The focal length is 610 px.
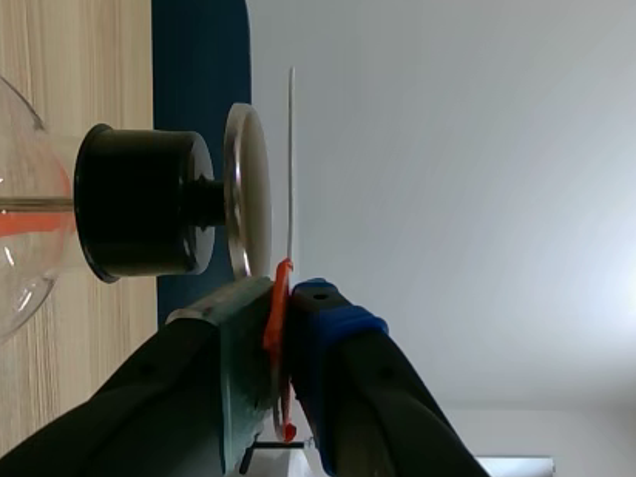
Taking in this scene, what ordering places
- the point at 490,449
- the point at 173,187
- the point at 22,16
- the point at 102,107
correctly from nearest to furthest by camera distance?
the point at 173,187 → the point at 22,16 → the point at 102,107 → the point at 490,449

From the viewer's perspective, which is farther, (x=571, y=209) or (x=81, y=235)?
(x=571, y=209)

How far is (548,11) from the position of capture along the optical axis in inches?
40.68

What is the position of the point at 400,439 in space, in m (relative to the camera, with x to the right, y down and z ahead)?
(0.010, 0.025, 0.074)

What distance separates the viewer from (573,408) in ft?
8.211

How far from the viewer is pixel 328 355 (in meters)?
0.101

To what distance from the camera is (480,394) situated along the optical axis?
2407 millimetres

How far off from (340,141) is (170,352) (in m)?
1.216

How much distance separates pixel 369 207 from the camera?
57.63 inches

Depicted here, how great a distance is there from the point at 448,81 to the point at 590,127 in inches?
12.77

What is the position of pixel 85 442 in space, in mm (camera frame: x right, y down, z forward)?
(-28, 24, 71)

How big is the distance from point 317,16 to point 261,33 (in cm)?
10.4

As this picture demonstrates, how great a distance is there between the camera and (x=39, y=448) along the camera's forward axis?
0.070m

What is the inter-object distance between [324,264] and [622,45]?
2.946 ft

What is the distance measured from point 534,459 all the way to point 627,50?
1882 mm

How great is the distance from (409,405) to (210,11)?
59.5 centimetres

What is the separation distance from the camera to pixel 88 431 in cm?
7.4

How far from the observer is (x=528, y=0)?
1.020m

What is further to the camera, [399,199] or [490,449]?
[490,449]

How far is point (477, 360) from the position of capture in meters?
2.149

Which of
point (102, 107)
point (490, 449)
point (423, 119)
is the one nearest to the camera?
point (102, 107)

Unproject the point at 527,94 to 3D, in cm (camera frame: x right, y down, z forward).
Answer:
(40.4, -27.7, 117.0)

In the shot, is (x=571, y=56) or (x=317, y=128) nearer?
(x=571, y=56)
